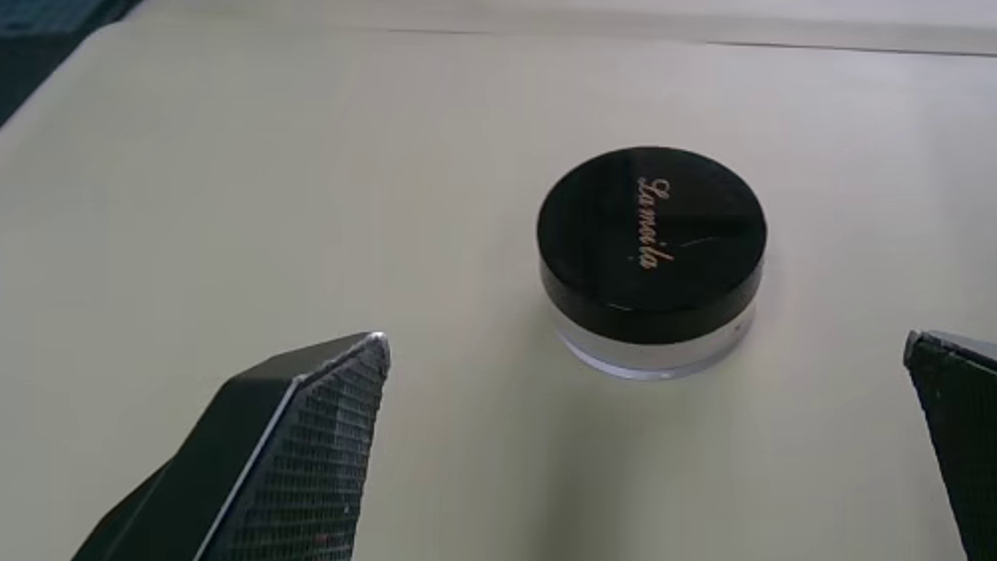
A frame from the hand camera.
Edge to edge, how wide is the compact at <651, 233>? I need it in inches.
~1.9 inches
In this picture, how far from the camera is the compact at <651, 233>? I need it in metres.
~0.176 metres
